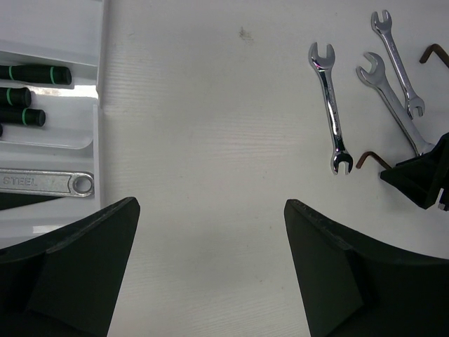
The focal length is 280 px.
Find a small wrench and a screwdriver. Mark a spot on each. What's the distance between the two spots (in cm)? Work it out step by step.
Small wrench: at (21, 182), depth ≈ 26.5 cm
Screwdriver: at (33, 73), depth ≈ 25.6 cm
Difference in the image plane ≈ 10.5 cm
Depth difference = 26.5 - 25.6 = 0.9 cm
Distance = √(difference in the image plane² + depth difference²) = √(10.5² + 0.9²) = 10.5 cm
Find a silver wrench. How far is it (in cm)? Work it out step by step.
Pixel: (414, 102)
Edge pixels: (381, 22), (415, 109)
Size in pixels = √((415 - 381)² + (109 - 22)²) = 93 px
Actual size ≈ 13.8 cm
Depth = focal length × actual size / size in pixels = 280 × 13.8 / 93 = 41.5 cm
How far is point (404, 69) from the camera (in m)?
0.403
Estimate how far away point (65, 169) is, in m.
0.279
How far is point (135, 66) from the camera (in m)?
0.296
